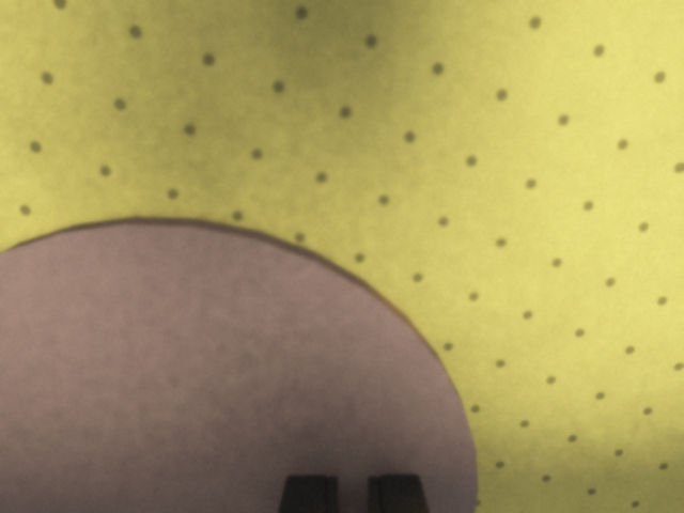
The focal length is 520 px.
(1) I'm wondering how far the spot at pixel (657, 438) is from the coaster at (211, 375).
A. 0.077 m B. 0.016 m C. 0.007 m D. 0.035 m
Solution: A
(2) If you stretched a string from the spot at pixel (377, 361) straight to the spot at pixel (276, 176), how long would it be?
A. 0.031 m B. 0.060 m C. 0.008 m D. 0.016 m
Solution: A
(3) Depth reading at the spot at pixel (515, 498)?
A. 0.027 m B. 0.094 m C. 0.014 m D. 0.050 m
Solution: B
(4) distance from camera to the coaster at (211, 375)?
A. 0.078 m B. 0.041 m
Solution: A
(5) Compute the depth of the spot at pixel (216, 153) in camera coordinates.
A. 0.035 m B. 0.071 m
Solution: B
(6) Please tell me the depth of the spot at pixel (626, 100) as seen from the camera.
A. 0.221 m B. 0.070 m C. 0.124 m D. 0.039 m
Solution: B
